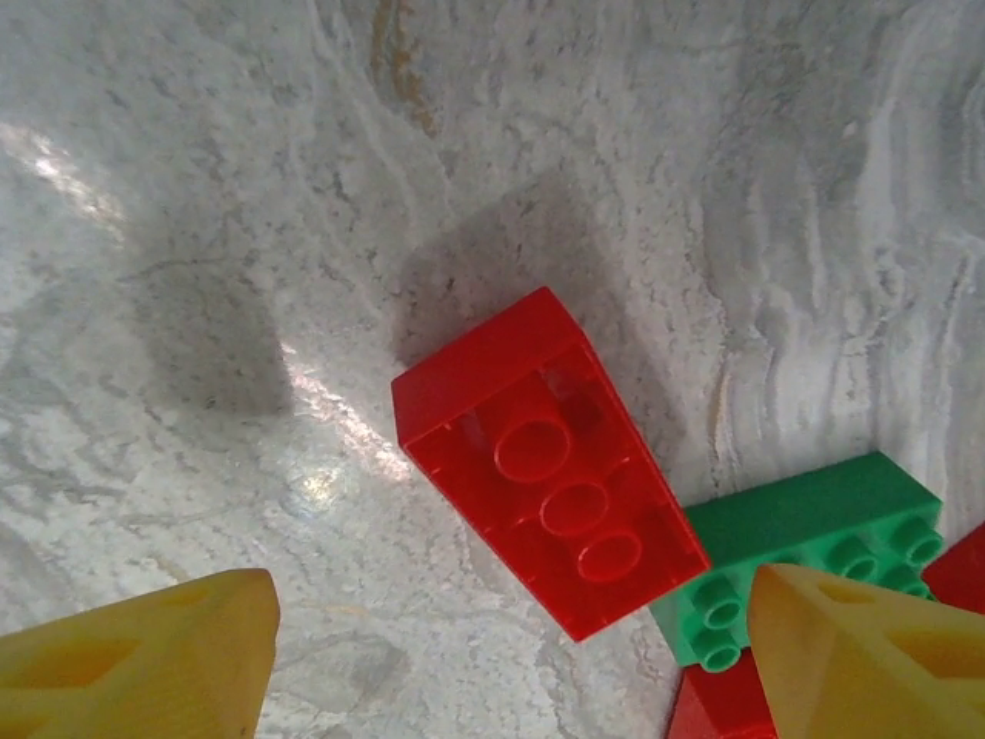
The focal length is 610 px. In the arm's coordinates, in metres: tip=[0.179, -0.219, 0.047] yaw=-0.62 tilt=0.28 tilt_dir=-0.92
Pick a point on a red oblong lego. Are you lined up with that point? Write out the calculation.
Red oblong lego: pixel (547, 462)
Going straight down, the gripper lands at: (490, 545)
Offset right in the picture ~ 0.010 m
Offset up in the picture ~ 0.013 m
Picture right, in the arm's axes = (cos(yaw), sin(yaw)) = (cos(-0.62), sin(-0.62)) = (0.814, -0.581)
Picture up, in the arm's axes = (-sin(yaw), cos(yaw)) = (0.581, 0.814)
Move = offset right * picture right + offset up * picture up = 0.010 * (0.814, -0.581) + 0.013 * (0.581, 0.814) = (0.016, 0.005) m
Target = tip + move = (0.179, -0.219) + (0.016, 0.005) = (0.195, -0.214) m
Distance to move = sqrt(0.016**2 + 0.005**2) = 0.017 m
Lined up (within 0.02 m)? 0.017 < 0.02, so yes
